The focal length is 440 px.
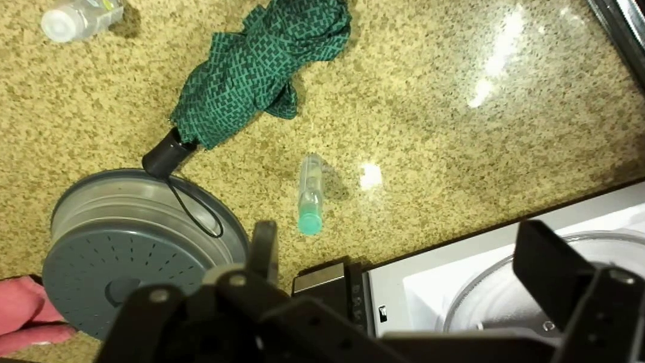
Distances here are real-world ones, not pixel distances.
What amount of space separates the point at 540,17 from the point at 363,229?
12.00 inches

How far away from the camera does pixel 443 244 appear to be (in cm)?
58.9

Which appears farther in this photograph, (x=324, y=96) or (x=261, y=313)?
(x=324, y=96)

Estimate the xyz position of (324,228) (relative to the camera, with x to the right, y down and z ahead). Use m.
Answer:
(0.002, 0.062, 0.575)

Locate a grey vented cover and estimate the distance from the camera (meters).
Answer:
(93, 274), 0.507 meters

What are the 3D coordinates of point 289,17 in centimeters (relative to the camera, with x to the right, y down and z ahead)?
(-2.8, -13.9, 37.9)

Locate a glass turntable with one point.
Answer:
[508,279]

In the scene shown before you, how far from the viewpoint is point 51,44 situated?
0.450 metres

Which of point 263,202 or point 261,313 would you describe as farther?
point 263,202

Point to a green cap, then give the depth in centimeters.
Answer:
[310,223], 42.6 centimeters

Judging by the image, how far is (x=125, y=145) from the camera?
50.9 cm

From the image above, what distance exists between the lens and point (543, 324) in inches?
23.43

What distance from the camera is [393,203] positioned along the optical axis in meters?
0.552

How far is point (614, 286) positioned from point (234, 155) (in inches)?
17.45

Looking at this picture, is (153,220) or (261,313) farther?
(153,220)

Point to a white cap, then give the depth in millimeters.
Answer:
(60,26), 348 millimeters

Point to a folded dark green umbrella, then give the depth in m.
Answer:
(260, 69), 0.401 m

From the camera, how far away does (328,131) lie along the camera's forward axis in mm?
499

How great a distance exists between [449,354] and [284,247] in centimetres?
51.0

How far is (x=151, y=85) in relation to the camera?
47.1 cm

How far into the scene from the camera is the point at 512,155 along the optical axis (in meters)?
0.515

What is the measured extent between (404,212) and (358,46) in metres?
0.218
